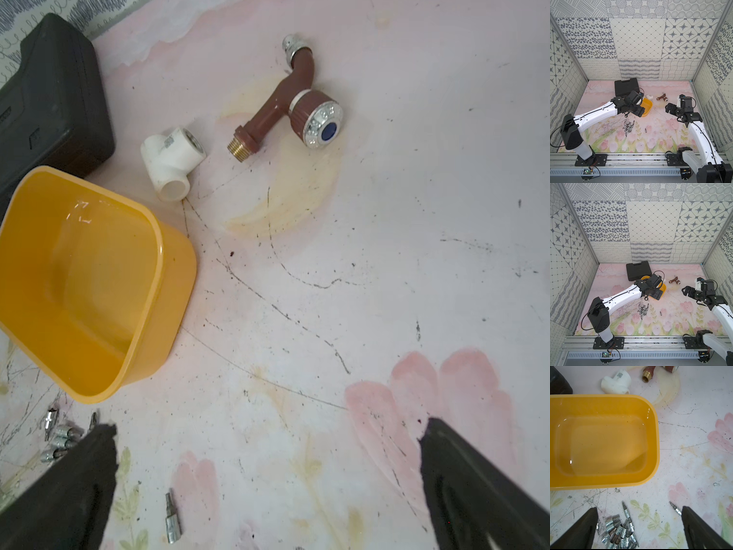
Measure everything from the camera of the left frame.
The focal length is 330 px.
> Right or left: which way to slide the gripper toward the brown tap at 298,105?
right
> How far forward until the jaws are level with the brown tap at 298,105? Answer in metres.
0.223
